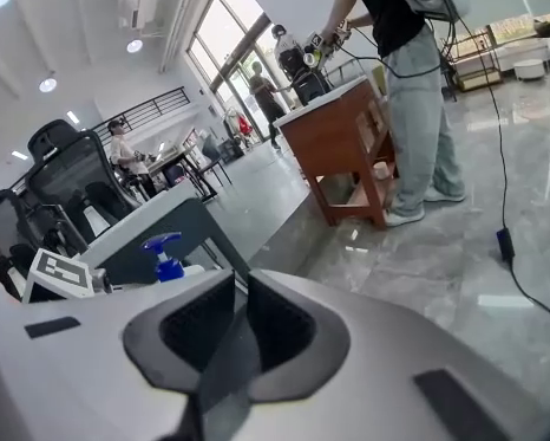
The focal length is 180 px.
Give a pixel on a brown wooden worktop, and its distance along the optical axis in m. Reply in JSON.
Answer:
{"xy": [342, 141], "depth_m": 0.751}

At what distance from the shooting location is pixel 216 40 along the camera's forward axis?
10.752ft

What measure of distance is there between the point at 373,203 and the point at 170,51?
713.1cm

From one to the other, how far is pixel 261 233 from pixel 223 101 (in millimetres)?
5755

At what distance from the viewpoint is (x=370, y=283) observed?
2.596 feet

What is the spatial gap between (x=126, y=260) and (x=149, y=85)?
710.0 cm

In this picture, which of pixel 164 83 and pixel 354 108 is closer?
pixel 354 108

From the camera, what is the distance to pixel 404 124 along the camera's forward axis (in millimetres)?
622

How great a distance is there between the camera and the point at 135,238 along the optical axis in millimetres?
233

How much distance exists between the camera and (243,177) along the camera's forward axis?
2.45 metres

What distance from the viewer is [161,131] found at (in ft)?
15.16

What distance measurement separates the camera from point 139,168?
1726 millimetres

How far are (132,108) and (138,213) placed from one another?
6.56 m

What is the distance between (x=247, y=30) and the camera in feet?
9.03

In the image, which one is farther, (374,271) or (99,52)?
(99,52)

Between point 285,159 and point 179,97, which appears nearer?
point 285,159

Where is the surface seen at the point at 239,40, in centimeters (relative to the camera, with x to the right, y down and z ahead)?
(-72.4, -448.3, 303.5)

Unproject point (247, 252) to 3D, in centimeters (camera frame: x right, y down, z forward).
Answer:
(-13.6, 16.3, 90.2)
